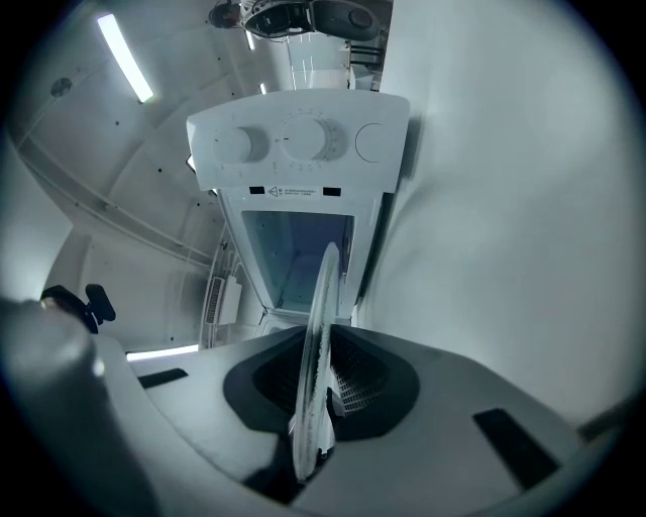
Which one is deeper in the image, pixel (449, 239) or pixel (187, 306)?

I think pixel (187, 306).

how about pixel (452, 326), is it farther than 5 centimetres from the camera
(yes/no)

Yes.

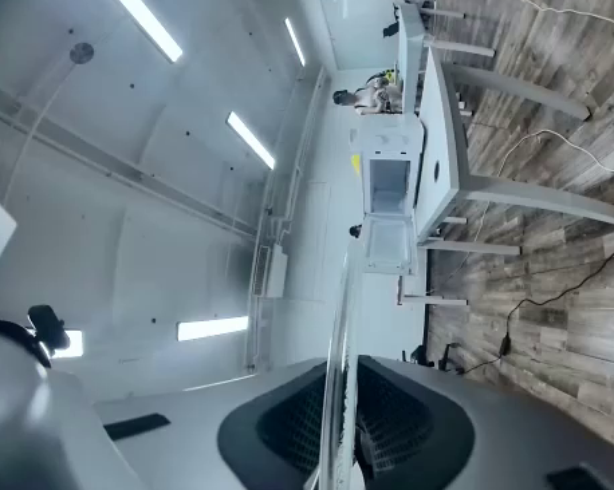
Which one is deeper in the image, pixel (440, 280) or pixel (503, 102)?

I think pixel (440, 280).

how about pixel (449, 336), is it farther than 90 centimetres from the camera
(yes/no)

Yes.

